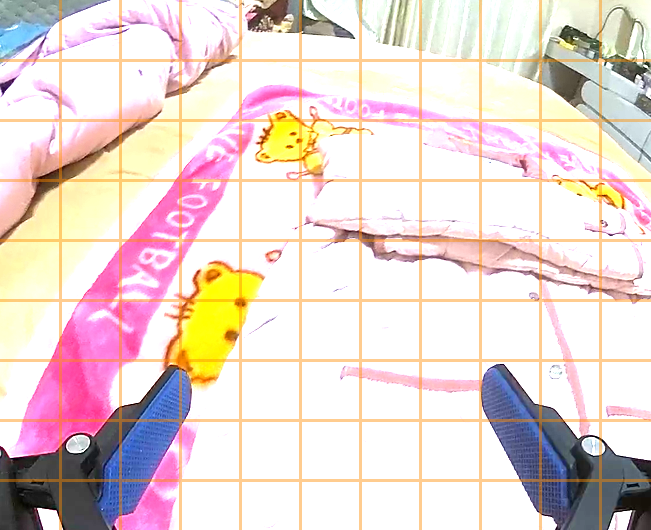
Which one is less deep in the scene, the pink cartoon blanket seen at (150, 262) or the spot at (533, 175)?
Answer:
The pink cartoon blanket seen at (150, 262).
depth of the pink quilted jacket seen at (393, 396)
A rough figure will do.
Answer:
0.24 metres.
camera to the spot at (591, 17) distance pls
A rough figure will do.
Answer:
1.86 metres.
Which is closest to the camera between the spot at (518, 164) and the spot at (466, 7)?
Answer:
The spot at (518, 164).
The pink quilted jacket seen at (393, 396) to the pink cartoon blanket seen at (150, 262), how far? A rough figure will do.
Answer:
0.30 metres.
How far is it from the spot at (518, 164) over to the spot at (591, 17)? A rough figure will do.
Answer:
3.03 metres.
